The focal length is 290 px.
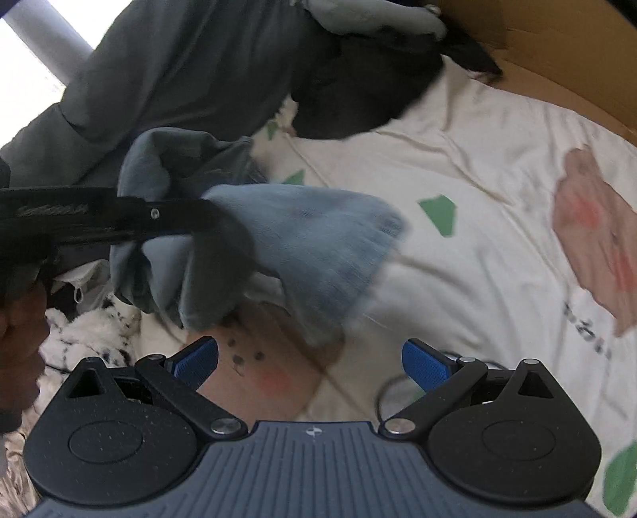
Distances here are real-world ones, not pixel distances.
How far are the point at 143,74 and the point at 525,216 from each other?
0.634 metres

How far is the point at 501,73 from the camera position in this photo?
0.374 meters

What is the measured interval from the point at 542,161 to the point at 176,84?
593 millimetres

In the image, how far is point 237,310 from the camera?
1.175ft

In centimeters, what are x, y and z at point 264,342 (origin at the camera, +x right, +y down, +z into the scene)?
(-5.6, 7.9, 32.0)

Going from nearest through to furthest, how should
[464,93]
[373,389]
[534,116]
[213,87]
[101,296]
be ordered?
[373,389] → [534,116] → [464,93] → [213,87] → [101,296]

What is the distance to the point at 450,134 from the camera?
336mm

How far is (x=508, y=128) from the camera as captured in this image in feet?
0.991

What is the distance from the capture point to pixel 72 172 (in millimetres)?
424

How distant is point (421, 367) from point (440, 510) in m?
0.082

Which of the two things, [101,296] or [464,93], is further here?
[101,296]

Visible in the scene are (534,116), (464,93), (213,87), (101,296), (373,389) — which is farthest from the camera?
(101,296)

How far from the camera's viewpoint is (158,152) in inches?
13.43

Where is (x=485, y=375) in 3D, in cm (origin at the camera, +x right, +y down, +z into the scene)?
(5.3, 3.3, 7.8)

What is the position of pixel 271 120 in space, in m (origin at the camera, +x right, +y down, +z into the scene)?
(-0.087, -0.298, 0.533)

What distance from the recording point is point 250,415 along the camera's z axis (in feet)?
0.929

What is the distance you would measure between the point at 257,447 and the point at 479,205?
31.6 centimetres

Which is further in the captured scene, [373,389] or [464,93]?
[464,93]

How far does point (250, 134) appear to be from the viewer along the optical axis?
1.770ft

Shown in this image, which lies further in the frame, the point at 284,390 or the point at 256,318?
the point at 256,318

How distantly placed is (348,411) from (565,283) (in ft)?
0.777

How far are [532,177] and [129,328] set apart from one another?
616mm

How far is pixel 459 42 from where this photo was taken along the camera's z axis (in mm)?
387
